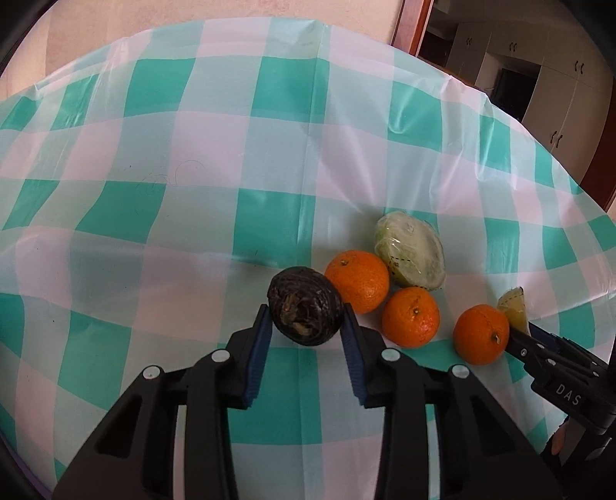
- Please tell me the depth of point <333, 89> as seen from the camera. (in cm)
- 15.0 cm
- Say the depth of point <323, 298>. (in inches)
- 4.3 in
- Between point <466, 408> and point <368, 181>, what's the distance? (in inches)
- 6.6 in
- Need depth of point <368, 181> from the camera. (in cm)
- 17.8 cm
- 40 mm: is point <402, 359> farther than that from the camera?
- yep
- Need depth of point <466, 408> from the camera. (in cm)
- 4.4 cm
